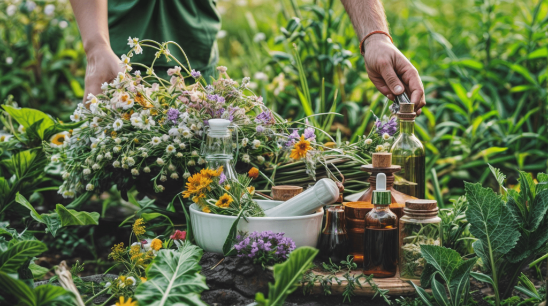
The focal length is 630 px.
Question: How far from the bouquet of wildflowers near (169, 128) is the wooden tray near (366, 288)? Answer in centimeters.
Answer: 37.0 cm

Question: width check, the glass flask with stopper near (409, 153) vs 3 cm: is it wider
Answer: yes

Question: Which of the two, the amber dropper bottle near (381, 234) or the bouquet of wildflowers near (169, 128), is further from the camera?
Answer: the bouquet of wildflowers

Question: For the wooden tray near (366, 288) and the glass flask with stopper near (409, 153), which is farther from the camera?
Answer: the glass flask with stopper

